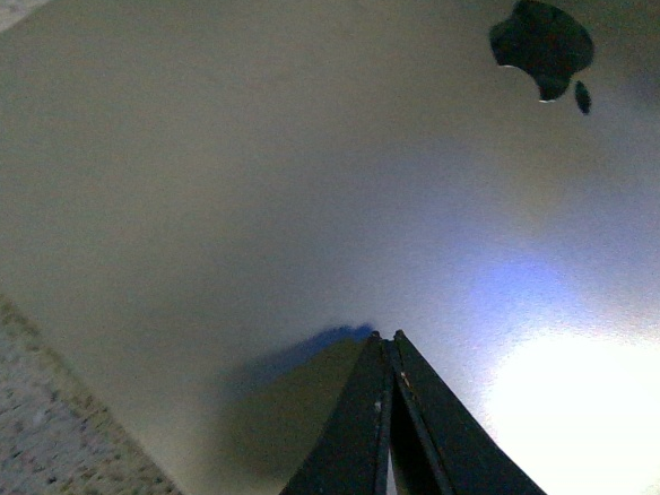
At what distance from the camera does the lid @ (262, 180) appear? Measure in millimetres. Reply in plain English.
The lid @ (262, 180) has a depth from the camera of 114 millimetres.
